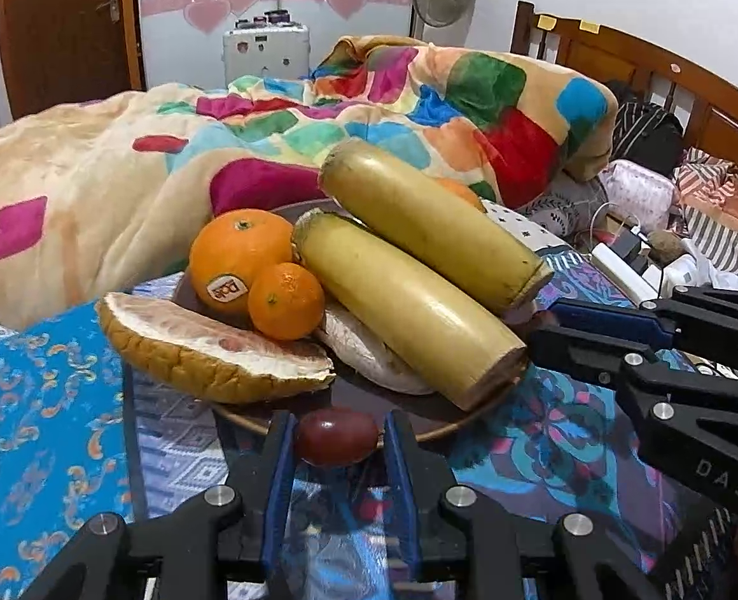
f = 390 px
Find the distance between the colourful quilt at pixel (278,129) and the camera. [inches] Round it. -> 21 inches
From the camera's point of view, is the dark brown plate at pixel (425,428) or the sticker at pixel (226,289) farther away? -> the sticker
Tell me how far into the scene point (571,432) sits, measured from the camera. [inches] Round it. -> 6 inches
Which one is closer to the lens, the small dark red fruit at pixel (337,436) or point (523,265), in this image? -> the small dark red fruit at pixel (337,436)
